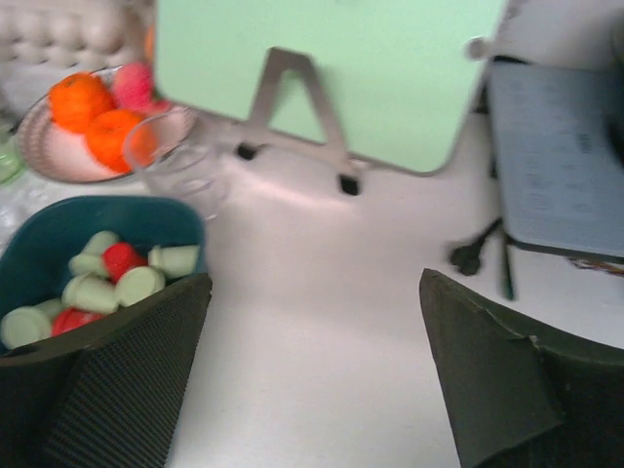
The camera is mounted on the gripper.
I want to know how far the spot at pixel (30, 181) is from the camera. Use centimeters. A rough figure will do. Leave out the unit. 44
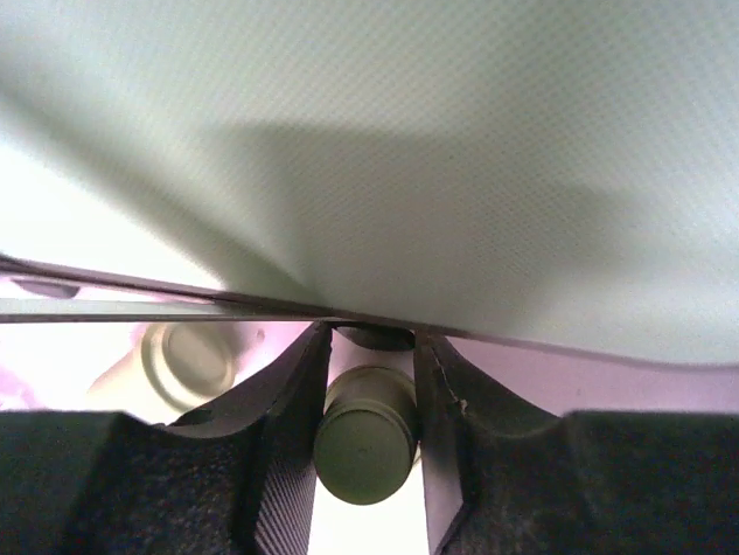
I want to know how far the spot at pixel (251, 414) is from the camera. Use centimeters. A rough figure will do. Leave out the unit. 8
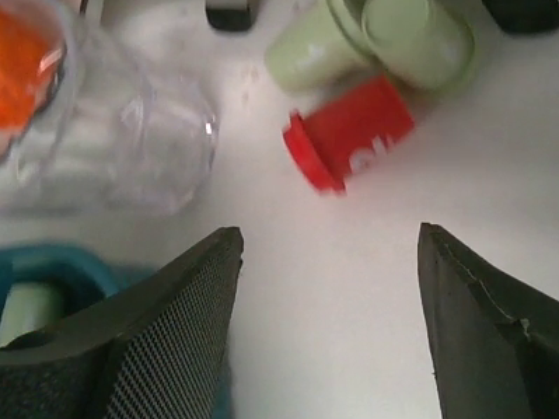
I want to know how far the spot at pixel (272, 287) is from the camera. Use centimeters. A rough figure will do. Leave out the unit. 23
